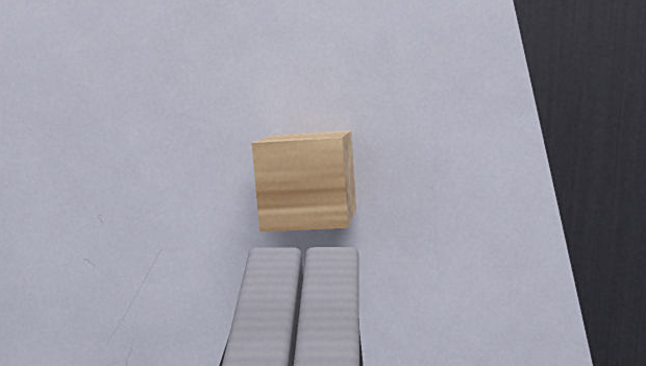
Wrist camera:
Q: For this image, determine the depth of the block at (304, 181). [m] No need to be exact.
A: About 0.15 meters
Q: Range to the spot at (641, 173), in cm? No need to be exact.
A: About 16 centimeters
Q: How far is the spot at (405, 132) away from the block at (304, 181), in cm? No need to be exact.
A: About 3 centimeters
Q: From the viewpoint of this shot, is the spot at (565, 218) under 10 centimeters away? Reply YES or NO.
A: NO
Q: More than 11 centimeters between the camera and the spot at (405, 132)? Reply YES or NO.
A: YES
